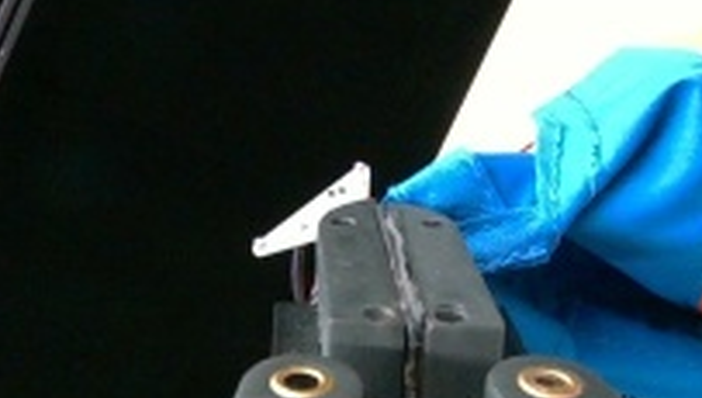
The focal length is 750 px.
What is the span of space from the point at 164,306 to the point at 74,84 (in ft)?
1.408

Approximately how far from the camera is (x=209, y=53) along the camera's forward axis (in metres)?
1.280

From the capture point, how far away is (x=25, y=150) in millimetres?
1206

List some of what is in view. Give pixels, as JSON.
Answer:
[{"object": "blue fabric", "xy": [689, 216]}]

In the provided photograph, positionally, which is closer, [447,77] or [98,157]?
[98,157]

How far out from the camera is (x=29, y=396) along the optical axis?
1319 millimetres

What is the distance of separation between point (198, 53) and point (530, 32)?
0.750 meters

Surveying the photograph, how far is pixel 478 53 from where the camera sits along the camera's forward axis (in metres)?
1.463

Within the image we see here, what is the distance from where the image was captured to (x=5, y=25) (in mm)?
1124

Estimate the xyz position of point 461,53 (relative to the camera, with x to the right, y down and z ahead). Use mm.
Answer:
(209, -276, 1451)

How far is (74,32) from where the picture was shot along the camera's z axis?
46.90 inches

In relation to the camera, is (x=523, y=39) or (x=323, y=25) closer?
(x=523, y=39)

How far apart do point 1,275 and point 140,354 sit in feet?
0.945

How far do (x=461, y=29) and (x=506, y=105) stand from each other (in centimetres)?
83.1

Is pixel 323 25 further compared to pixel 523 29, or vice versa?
pixel 323 25

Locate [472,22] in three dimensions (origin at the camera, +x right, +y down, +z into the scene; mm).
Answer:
(227, -334, 1443)

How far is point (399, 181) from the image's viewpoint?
1.464 metres

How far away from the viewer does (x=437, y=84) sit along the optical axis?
1.449 meters
